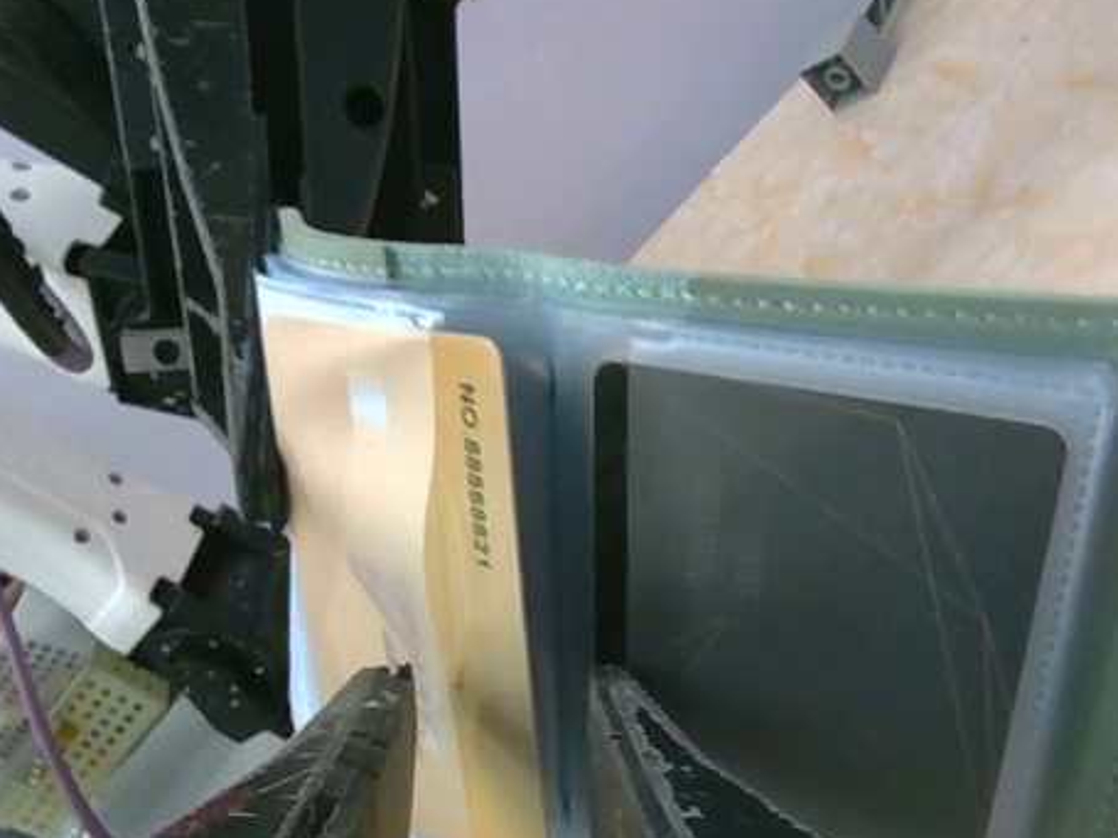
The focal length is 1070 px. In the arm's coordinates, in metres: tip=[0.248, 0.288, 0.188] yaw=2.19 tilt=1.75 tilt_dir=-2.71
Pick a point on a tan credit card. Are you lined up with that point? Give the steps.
Tan credit card: pixel (389, 399)
Going straight down, the gripper lands at: (495, 687)
Gap right in the picture ≈ 0.016 m (measured in the arm's xy plane; from this camera angle, the point appears left of the landing spot)
Gap up in the picture ≈ 0.018 m
Picture right, in the arm's axes = (cos(yaw), sin(yaw)) = (cos(2.19), sin(2.19)) = (-0.580, 0.814)
Picture up, in the arm's axes = (-sin(yaw), cos(yaw)) = (-0.814, -0.580)
Move = gap right × picture right + gap up × picture up = 0.016 × (-0.580, 0.814) + 0.018 × (-0.814, -0.580) = (-0.024, 0.003) m
Goal = tip + move = (0.248, 0.288) + (-0.024, 0.003) = (0.224, 0.291) m
Length of the move = √((-0.024)² + 0.003²) = 0.024 m
Lined up (within 0.02 m)? 0.024 ≥ 0.02, so no
